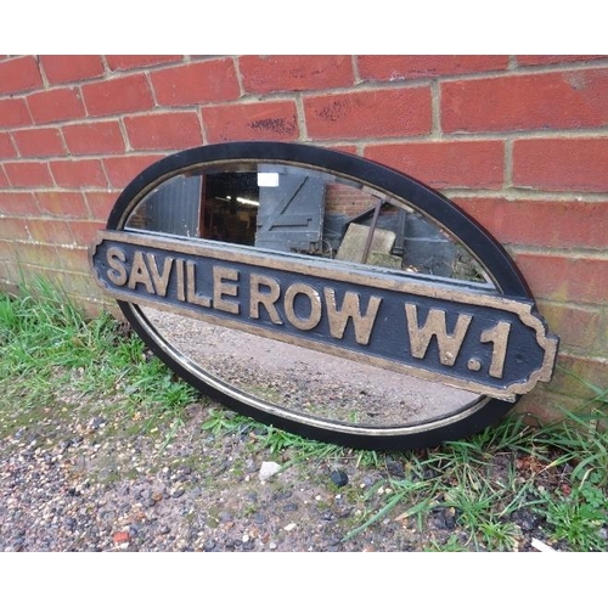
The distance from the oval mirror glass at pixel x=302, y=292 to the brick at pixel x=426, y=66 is 35.0 cm.
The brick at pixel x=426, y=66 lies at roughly 87.0 cm from the camera.
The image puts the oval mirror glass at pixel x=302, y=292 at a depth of 100.4 cm.
